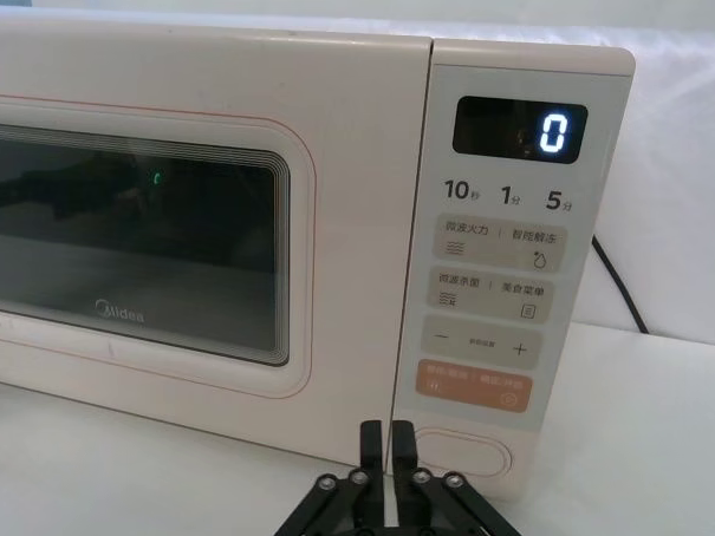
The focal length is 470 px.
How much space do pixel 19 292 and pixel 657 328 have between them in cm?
59.4

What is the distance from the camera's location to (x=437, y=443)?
264mm

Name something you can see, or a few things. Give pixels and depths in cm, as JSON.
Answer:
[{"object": "pill-shaped button", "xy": [466, 452], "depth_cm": 26.2}, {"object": "control panel", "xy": [506, 261], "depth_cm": 21.9}]

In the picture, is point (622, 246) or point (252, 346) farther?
point (622, 246)

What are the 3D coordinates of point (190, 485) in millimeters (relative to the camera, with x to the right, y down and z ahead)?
(-103, 135, 285)

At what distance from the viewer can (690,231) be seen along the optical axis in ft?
1.50

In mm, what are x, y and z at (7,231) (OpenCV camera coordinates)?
(-221, -23, 295)

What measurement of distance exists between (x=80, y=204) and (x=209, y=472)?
0.18m

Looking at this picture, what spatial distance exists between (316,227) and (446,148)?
75mm

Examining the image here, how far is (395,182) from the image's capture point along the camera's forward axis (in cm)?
21.9

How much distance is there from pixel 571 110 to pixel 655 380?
0.34 metres

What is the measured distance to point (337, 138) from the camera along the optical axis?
0.22 metres

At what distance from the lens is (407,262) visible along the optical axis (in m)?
0.23

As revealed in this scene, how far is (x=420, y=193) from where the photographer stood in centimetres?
21.8

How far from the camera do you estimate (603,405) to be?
385mm

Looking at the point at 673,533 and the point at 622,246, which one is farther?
the point at 622,246

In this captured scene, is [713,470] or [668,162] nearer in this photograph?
[713,470]

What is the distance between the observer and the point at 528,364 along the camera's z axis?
234 millimetres
